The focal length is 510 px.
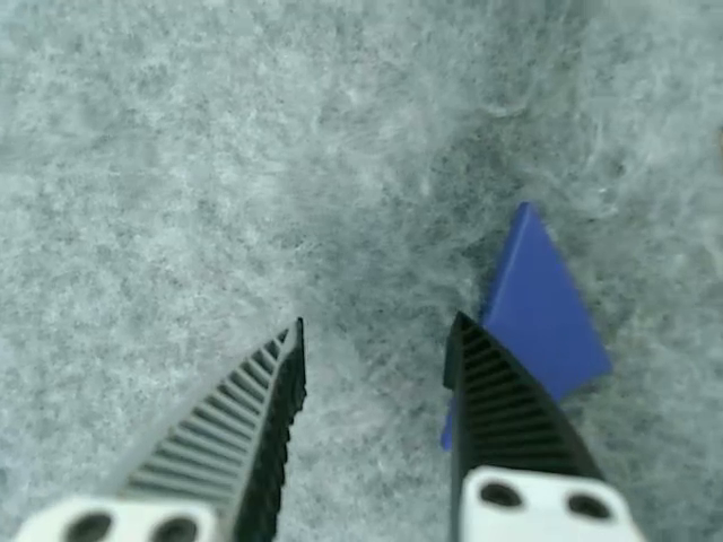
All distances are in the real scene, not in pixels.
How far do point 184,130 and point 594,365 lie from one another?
0.408 feet

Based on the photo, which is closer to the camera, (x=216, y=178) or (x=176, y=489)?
(x=176, y=489)

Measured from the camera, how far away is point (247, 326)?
0.467ft

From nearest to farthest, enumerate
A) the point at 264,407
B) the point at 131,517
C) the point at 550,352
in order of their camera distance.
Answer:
1. the point at 131,517
2. the point at 264,407
3. the point at 550,352

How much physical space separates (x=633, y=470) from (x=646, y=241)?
0.06 meters

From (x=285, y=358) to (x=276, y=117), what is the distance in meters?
0.07

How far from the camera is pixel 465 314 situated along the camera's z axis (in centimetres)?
13.9

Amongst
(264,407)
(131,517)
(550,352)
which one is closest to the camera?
(131,517)

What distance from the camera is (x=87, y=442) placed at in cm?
14.6

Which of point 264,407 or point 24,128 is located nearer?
point 264,407

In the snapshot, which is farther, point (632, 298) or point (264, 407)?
point (632, 298)

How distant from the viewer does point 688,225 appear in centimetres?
13.7

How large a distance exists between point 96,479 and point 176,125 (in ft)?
0.34

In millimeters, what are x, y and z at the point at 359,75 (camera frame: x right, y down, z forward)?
(0, -53, 137)

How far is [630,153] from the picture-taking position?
136 mm

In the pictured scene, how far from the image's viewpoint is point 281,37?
137mm

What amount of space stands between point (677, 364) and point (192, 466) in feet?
0.42

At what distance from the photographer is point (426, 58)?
136mm

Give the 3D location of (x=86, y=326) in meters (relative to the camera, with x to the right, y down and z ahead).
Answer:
(-0.077, 0.015, 0.144)

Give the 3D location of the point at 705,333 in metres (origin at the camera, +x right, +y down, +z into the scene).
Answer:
(0.094, 0.016, 0.139)

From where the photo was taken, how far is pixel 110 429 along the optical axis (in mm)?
146

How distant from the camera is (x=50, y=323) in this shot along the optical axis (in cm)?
14.4
